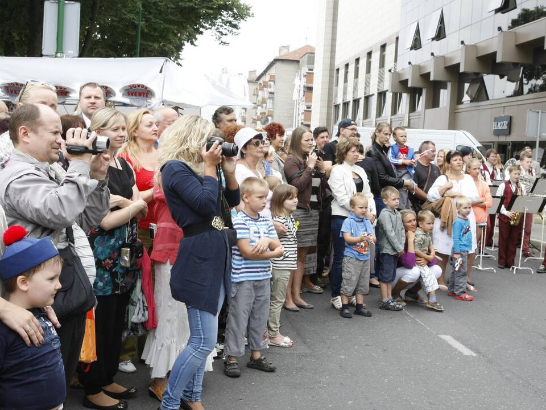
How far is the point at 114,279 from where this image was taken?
426cm

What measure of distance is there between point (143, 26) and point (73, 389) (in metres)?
21.1

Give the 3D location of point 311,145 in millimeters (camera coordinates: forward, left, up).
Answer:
(7831, -481, 746)

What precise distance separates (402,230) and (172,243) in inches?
157

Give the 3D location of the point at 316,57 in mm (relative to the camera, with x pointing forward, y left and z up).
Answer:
(65836, -4588, 15507)

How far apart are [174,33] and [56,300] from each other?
23557mm

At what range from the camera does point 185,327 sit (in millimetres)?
4520

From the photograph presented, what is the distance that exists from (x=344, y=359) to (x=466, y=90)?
26931 millimetres

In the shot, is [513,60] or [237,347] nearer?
[237,347]

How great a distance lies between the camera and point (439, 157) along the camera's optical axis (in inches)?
410

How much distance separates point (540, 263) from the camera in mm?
11987

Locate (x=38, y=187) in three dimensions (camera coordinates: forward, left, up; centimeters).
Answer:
(289, 109, 8)

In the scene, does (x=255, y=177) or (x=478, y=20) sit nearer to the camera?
(x=255, y=177)

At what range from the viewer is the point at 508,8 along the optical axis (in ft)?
80.8

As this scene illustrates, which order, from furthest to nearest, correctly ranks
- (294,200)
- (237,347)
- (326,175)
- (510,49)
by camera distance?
(510,49)
(326,175)
(294,200)
(237,347)

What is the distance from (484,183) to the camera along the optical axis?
9751mm

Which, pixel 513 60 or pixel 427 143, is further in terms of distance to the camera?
pixel 513 60

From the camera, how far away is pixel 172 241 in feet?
14.7

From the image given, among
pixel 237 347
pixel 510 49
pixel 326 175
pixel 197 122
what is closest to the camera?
pixel 197 122

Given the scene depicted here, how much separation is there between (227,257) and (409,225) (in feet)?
14.1

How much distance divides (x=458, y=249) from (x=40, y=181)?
22.3ft

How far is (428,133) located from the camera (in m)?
18.1

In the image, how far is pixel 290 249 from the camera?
6384 mm
